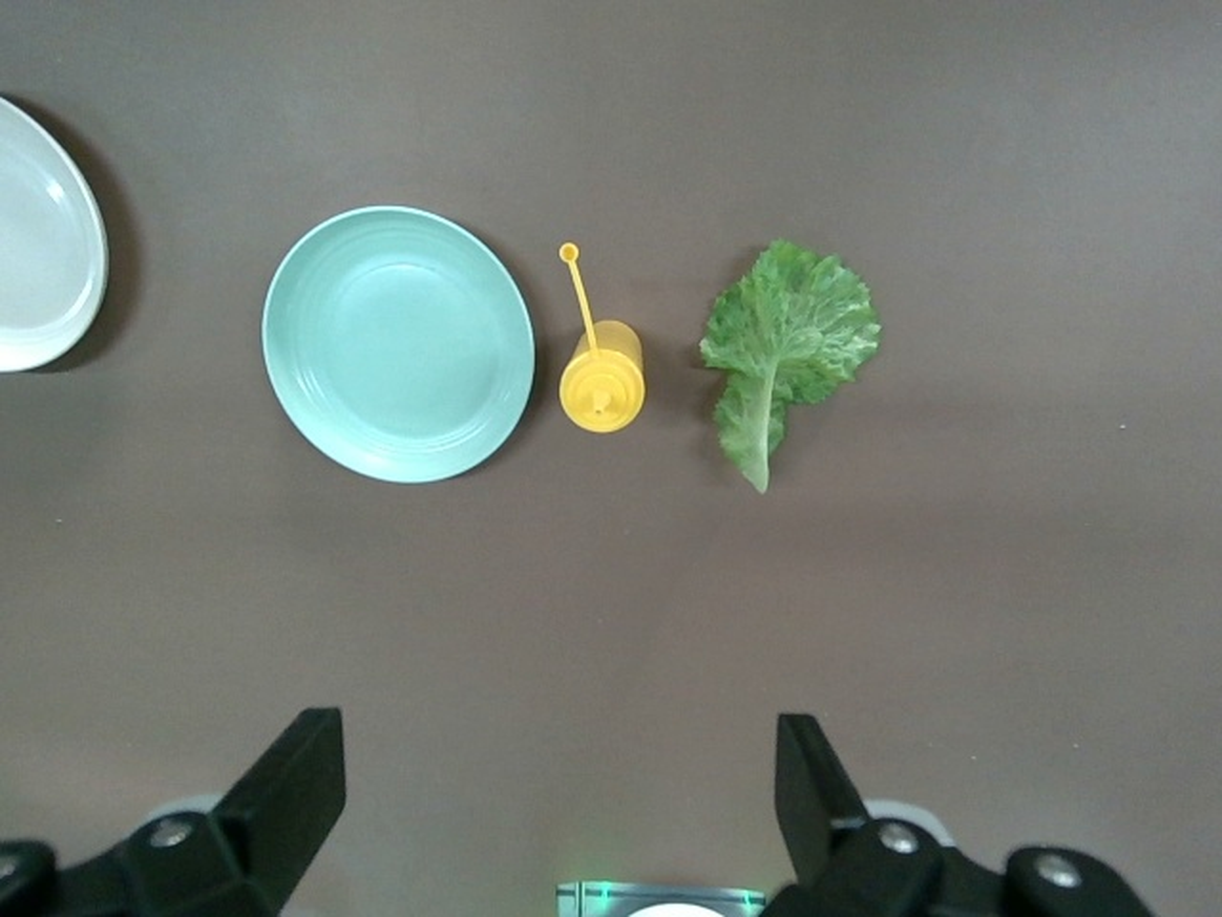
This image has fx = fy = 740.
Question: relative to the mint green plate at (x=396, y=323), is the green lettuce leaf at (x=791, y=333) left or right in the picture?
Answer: Right.

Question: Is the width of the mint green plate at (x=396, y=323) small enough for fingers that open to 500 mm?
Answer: Yes.

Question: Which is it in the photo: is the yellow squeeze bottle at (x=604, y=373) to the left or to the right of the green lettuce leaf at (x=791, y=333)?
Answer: Left.

